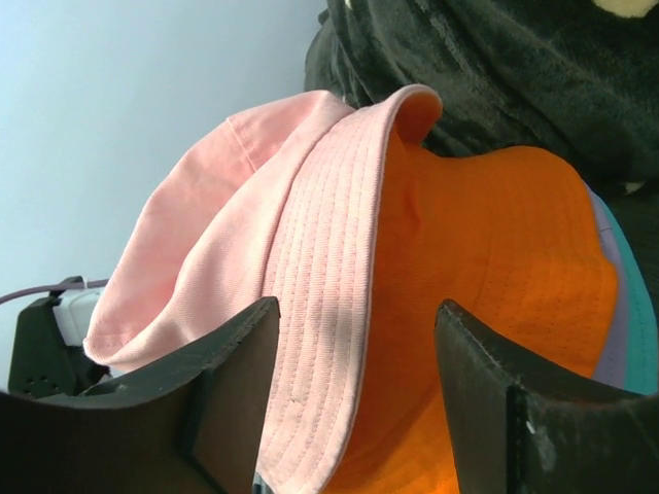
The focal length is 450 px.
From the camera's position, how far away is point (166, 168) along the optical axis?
0.781 m

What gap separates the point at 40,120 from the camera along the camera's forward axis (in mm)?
747

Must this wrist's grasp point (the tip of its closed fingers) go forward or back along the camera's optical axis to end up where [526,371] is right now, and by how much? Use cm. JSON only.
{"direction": "back", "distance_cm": 6.8}

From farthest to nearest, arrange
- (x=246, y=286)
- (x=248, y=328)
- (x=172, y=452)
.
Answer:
(x=246, y=286) → (x=248, y=328) → (x=172, y=452)

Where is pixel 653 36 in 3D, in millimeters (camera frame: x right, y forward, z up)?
(171, 221, 111)

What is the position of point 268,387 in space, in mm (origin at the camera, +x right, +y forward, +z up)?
(-18, 130, -41)

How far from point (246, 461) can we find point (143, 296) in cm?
15.2

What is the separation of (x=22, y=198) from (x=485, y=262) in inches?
32.64

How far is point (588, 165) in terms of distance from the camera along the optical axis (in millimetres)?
296

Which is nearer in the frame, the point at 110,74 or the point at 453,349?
the point at 453,349

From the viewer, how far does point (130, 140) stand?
0.766 m

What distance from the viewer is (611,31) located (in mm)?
225

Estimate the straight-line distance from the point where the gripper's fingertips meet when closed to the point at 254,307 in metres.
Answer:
0.035

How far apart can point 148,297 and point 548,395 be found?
0.215 meters

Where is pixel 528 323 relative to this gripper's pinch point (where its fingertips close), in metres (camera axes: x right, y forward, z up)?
(0.068, 0.016, -0.010)

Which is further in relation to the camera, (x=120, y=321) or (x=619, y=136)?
(x=619, y=136)

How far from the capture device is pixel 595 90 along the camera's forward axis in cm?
24.9

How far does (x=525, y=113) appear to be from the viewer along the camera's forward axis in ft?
0.921

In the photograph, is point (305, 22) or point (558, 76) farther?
point (305, 22)

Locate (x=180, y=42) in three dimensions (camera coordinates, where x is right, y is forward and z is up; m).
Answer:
(-0.238, 0.736, 0.329)

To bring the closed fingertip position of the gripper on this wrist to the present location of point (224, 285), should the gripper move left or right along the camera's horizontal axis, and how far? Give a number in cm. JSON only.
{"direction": "left", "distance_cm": 5.2}

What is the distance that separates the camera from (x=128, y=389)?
74mm

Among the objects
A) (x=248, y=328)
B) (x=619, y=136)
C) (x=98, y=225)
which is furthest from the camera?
(x=98, y=225)

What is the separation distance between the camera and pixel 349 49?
34.3 centimetres

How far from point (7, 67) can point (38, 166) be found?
15.2cm

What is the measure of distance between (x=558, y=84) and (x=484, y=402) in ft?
0.791
